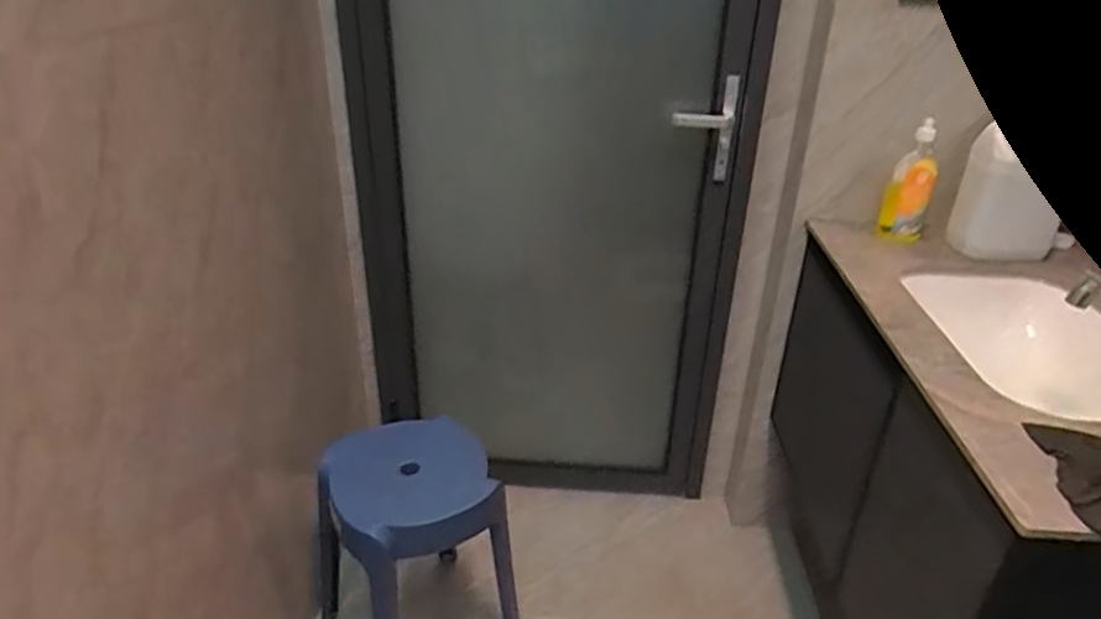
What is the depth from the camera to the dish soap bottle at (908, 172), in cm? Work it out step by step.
Opposite edges: (930, 116), (894, 239)
Real span parallel to the image plane ≈ 22.0 cm
Apparent span = sqrt((930 - 894)^2 + (239 - 116)^2) = 128 px
Focal length ≈ 710 px
Depth = focal length * real span / apparent span = 710 * 22.0 / 128 = 122.0 cm
